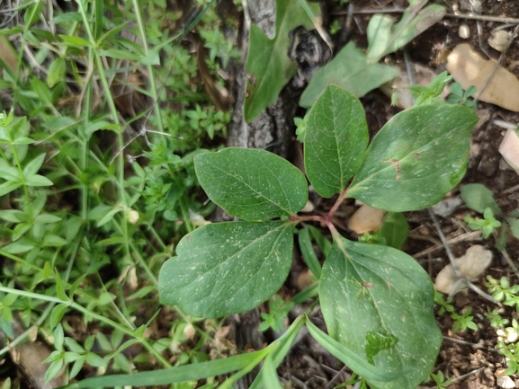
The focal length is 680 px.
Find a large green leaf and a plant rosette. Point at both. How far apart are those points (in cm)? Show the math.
Large green leaf: at (227, 268), depth: about 39.6 cm
Plant rosette: at (351, 270), depth: about 40.6 cm
Offset in the image plane: about 7.4 cm
Depth offset = 40.6 - 39.6 = 1.0 cm
Straight-line distance = sqrt(offset in the image plane^2 + depth offset^2) = sqrt(7.4^2 + 1.0^2) = 7.5 cm
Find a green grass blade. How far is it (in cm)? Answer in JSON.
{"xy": [169, 374], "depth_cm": 36.1}
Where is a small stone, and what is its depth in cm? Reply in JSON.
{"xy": [465, 268], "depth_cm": 46.0}
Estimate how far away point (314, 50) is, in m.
0.47
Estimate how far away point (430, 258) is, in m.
0.47
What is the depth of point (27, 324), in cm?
45.4
